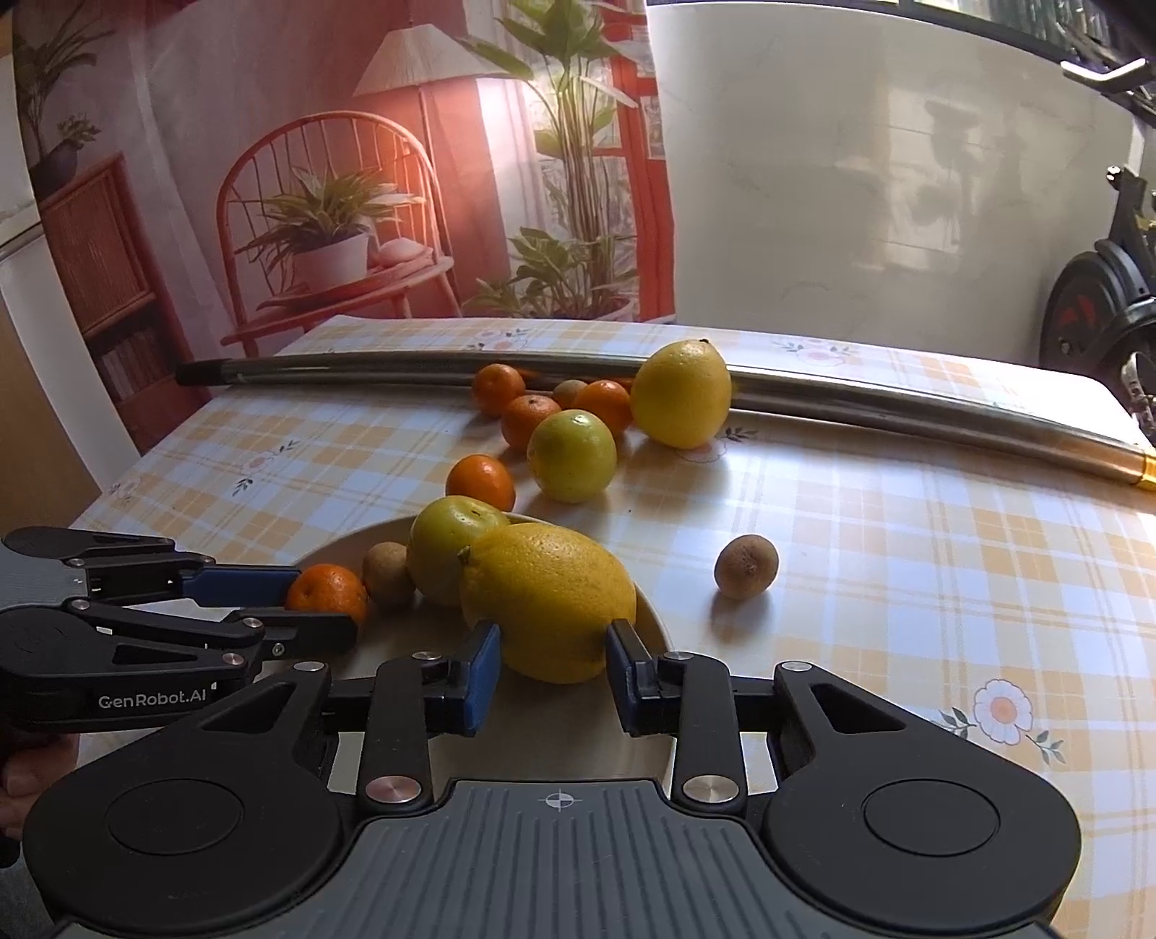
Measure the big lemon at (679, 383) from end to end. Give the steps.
Real size ≈ 6.2 cm
Endpoints: (678, 341), (683, 449)
Size in pixels = √((683 - 678)² + (449 - 341)²) = 108 px
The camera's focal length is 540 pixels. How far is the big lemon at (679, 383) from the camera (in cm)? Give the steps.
Depth = focal length · real size / size in pixels = 540 · 6.2 / 108 = 31.0 cm
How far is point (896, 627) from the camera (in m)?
0.204
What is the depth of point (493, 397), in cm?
35.7
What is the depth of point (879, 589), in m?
0.222
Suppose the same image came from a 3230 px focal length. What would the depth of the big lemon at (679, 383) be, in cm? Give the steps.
Depth = focal length · real size / size in pixels = 3230 · 6.2 / 108 = 185.4 cm
